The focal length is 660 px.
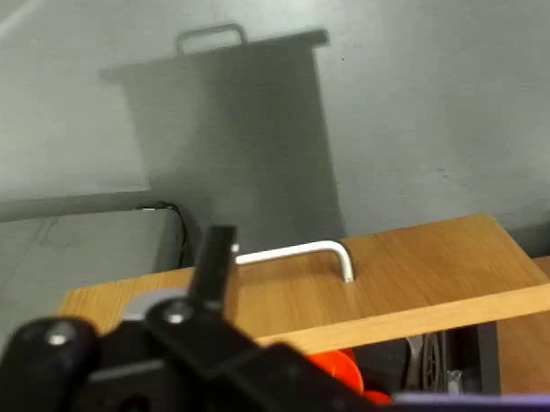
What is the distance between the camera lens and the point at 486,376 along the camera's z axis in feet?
1.521

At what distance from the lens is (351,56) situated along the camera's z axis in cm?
117.6

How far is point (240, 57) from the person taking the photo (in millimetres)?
1169

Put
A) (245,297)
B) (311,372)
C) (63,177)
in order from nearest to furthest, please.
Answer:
(311,372) < (245,297) < (63,177)

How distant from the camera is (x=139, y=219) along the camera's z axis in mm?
1185

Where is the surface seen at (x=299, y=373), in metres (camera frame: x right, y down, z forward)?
(0.003, 0.023, 0.093)

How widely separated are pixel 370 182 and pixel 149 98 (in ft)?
1.466

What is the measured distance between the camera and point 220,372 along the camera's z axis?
3.75 inches

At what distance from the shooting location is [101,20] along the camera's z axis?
44.83 inches

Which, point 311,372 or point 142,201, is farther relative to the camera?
point 142,201

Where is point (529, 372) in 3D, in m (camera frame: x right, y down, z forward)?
(0.365, 0.238, 0.935)

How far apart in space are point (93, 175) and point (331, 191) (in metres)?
0.453

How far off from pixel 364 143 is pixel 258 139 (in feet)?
0.663

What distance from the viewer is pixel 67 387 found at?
99 mm

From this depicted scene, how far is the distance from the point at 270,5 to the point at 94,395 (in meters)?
1.097

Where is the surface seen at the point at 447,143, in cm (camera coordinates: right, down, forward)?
(33.2, -12.1, 124.6)

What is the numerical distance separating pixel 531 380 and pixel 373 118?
539 mm

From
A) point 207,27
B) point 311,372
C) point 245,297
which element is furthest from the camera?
point 207,27

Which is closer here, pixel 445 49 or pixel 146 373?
pixel 146 373

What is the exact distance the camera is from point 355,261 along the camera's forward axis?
483 mm

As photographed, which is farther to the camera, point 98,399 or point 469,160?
point 469,160

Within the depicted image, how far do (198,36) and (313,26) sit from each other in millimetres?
203

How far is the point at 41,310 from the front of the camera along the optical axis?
932 millimetres
